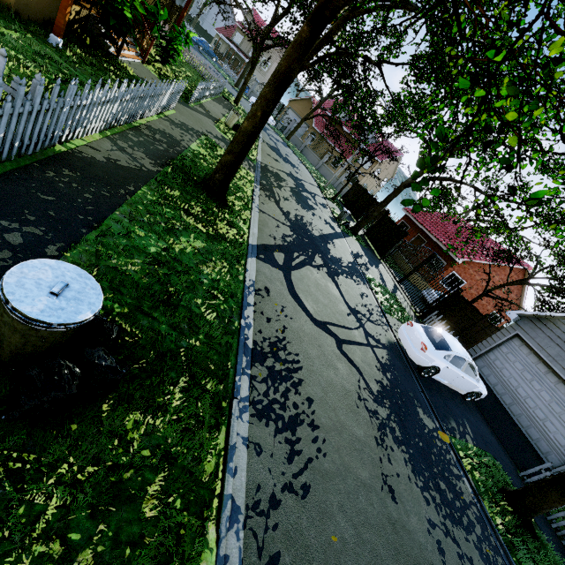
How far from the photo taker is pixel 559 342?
11945 millimetres

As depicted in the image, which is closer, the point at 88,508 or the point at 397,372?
the point at 88,508

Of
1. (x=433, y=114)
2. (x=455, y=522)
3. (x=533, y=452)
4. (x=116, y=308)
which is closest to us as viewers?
(x=116, y=308)

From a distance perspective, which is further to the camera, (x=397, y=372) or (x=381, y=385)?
(x=397, y=372)

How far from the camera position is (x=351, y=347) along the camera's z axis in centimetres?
782

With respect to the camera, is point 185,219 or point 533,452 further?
point 533,452

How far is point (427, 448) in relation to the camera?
22.5 feet

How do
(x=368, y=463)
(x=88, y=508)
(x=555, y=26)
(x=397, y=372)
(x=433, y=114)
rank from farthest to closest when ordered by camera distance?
(x=397, y=372)
(x=433, y=114)
(x=368, y=463)
(x=555, y=26)
(x=88, y=508)

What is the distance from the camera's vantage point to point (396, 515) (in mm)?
4645

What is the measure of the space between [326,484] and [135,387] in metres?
3.05

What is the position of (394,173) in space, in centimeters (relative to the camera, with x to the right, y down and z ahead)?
(1991, -1944, 5038)

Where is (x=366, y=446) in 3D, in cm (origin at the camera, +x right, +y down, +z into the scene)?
(159, 310, 534)

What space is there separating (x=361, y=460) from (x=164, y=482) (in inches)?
140

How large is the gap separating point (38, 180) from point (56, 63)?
17.0 feet

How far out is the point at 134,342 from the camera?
3.54 metres

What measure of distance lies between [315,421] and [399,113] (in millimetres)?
13986

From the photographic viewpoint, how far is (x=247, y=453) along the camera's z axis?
12.0 ft

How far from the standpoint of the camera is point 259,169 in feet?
50.0

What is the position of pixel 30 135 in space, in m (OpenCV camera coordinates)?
(-4.10, -2.39, 4.60)

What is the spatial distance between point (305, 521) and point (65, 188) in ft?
19.3

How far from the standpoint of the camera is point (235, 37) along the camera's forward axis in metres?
48.0

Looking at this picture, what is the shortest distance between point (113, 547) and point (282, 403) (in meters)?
2.73

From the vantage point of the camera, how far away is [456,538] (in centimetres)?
529
